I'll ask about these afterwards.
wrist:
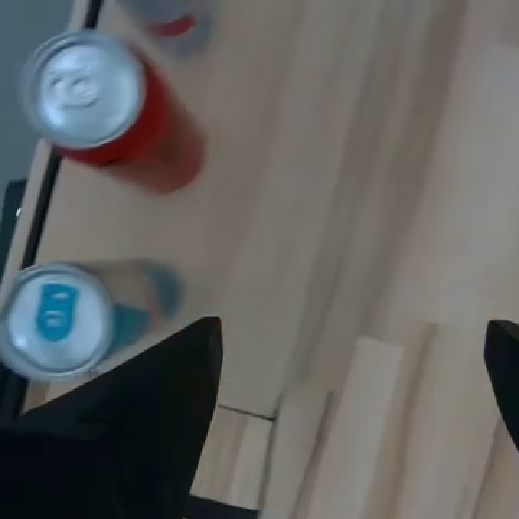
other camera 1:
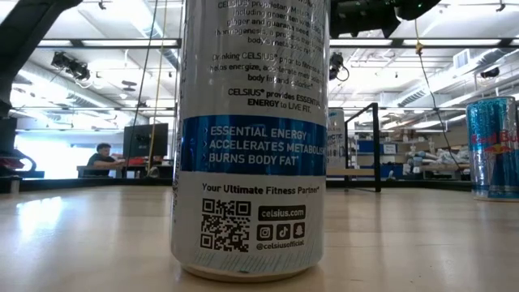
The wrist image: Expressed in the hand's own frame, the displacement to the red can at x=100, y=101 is 4.5in to the left, 2.1in up and 5.1in forward.
